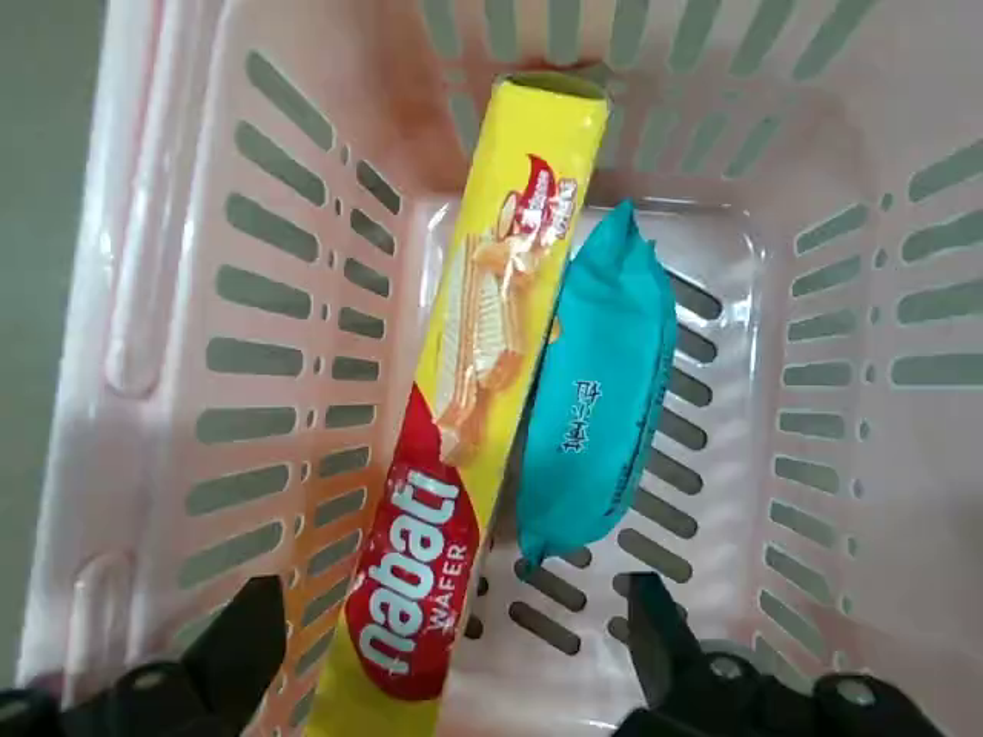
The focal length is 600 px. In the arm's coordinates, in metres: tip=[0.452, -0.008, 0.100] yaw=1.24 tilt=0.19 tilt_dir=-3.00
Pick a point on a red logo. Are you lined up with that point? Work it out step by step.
Red logo: pixel (412, 576)
Going straight down, the gripper lands at: (462, 577)
Offset right in the picture ≈ -0.013 m
Offset up in the picture ≈ 0.001 m
Picture right, in the arm's axes = (cos(yaw), sin(yaw)) = (cos(1.24), sin(1.24)) = (0.325, 0.946)
Picture up, in the arm's axes = (-sin(yaw), cos(yaw)) = (-0.946, 0.325)
Move = offset right × picture right + offset up × picture up = -0.013 × (0.325, 0.946) + 0.001 × (-0.946, 0.325) = (-0.005, -0.012) m
New position = tip + move = (0.452, -0.008) + (-0.005, -0.012) = (0.447, -0.020) m
Length of the move = √((-0.005)² + (-0.012)²) = 0.013 m
Lined up (within 0.02 m)? 0.013 < 0.02, so yes
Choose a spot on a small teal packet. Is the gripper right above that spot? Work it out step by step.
Small teal packet: pixel (598, 406)
Going straight down, the gripper lands at: (462, 577)
Offset right in the picture ≈ 0.039 m
Offset up in the picture ≈ 0.045 m
Picture right, in the arm's axes = (cos(yaw), sin(yaw)) = (cos(1.24), sin(1.24)) = (0.325, 0.946)
Picture up, in the arm's axes = (-sin(yaw), cos(yaw)) = (-0.946, 0.325)
Move = offset right × picture right + offset up × picture up = 0.039 × (0.325, 0.946) + 0.045 × (-0.946, 0.325) = (-0.030, 0.052) m
New position = tip + move = (0.452, -0.008) + (-0.030, 0.052) = (0.422, 0.044) m
Length of the move = √((-0.030)² + 0.052²) = 0.060 m
Lined up (within 0.02 m)? 0.060 ≥ 0.02, so no
